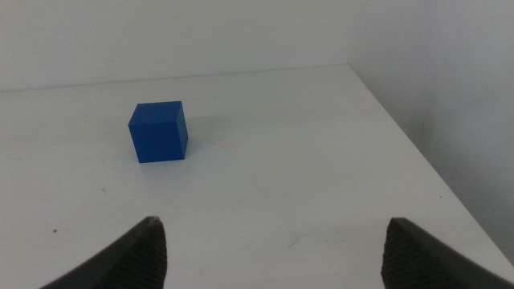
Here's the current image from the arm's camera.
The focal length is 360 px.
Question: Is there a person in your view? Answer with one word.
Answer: No

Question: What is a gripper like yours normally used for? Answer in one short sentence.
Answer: It is normally used for grasping and holding objects.

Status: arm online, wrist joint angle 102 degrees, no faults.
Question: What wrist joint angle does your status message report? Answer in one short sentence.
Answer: The reported wrist joint angle is 102 degrees.

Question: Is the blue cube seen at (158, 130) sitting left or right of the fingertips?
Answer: Left.

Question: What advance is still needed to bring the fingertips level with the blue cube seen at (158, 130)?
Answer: 27.0 centimetres.

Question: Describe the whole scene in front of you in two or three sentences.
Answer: A single dark blue block sits on a mostly bare, pale surface, left of the middle of the view. Plain light walls rise behind it and on the right. Two dark, blurry gripper fingers show at the bottom of the view.

